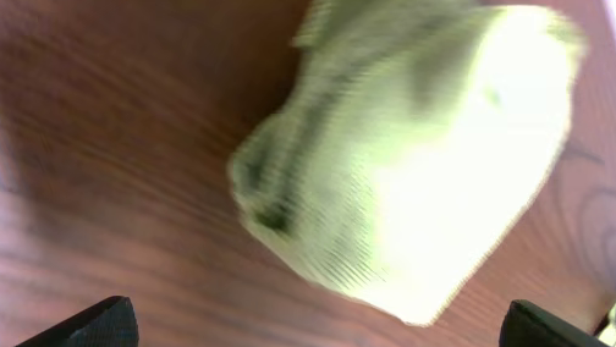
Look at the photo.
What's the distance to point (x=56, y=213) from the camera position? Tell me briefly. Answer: Maybe 13.0 cm.
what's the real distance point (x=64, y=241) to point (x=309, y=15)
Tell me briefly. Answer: ~12.2 cm
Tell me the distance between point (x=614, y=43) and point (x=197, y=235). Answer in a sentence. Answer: I get 36.1 cm.
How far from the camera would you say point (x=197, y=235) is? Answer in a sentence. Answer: The camera is 16.0 cm from point (x=197, y=235).
